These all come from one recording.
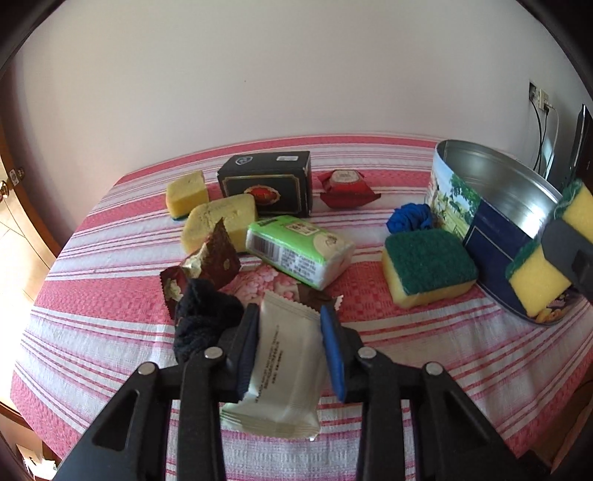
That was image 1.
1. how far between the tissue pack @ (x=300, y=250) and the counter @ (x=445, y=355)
122 mm
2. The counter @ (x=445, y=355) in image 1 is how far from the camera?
113 mm
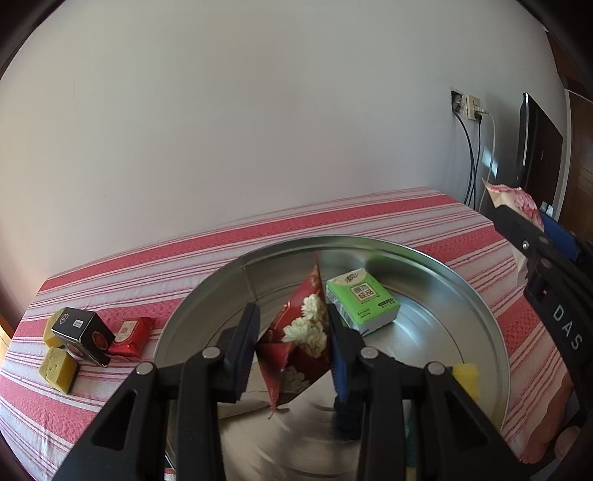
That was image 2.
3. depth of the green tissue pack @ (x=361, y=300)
203 mm
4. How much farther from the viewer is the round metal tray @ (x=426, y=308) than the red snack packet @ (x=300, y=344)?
117 mm
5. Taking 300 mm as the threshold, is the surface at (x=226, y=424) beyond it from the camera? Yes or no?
no
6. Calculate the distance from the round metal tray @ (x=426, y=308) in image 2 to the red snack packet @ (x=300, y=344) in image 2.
184 mm
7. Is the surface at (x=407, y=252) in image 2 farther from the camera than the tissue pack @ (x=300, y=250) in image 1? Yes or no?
yes
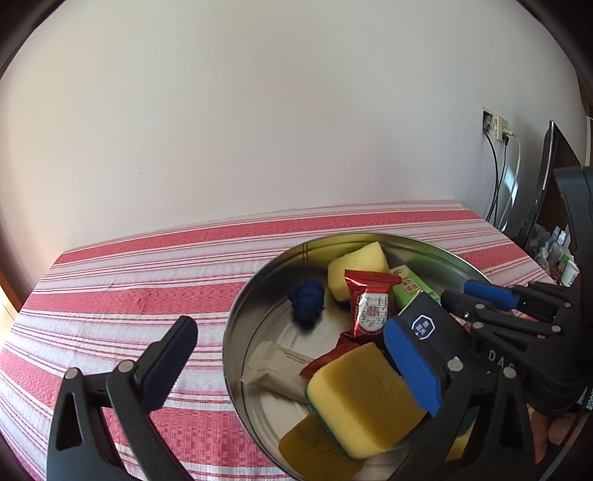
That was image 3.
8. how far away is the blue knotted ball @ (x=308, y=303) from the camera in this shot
217 mm
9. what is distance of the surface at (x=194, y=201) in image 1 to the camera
240 mm
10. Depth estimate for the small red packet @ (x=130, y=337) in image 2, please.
188 mm
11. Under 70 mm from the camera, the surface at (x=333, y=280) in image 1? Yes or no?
no
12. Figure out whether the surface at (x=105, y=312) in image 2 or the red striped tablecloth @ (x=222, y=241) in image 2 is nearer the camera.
the surface at (x=105, y=312) in image 2
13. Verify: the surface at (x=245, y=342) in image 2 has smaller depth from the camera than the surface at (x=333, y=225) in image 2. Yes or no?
yes
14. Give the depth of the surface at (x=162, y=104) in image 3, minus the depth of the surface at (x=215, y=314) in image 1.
188 mm
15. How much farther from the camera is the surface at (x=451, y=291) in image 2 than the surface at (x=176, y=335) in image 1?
69 mm
